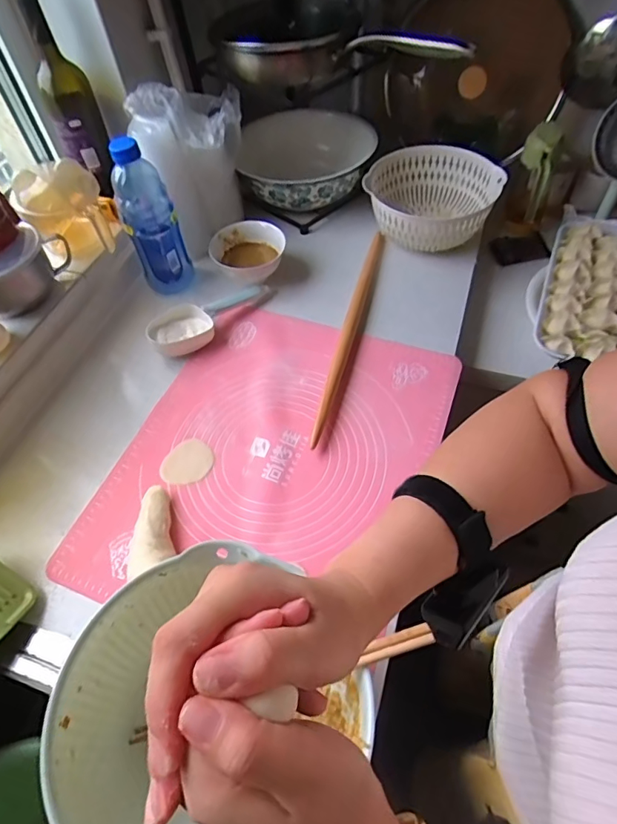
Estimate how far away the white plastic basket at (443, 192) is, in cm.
88.5
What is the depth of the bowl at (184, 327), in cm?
76.6
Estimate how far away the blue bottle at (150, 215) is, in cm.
77.4
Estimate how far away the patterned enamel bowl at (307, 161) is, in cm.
96.3
